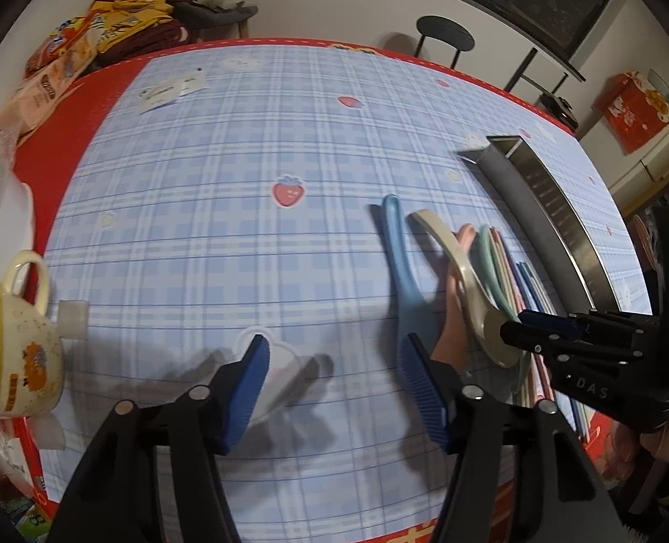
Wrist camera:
Prompt: Is the spot at pixel [353, 191] more distant from the camera than 90 millimetres?
Response: Yes

Prompt: Depth of the spot at pixel [439, 134] from the viewer?
Response: 285 millimetres

Prompt: From this vantage point, how far off is the spot at pixel [144, 127]?
Response: 213 millimetres

Prompt: Compute the depth of the spot at pixel [327, 411] in camera coordinates.
Response: 153 millimetres

Prompt: How far apart are the spot at pixel [353, 191] and the spot at pixel [356, 236] in real space, point to point?
Response: 44 millimetres

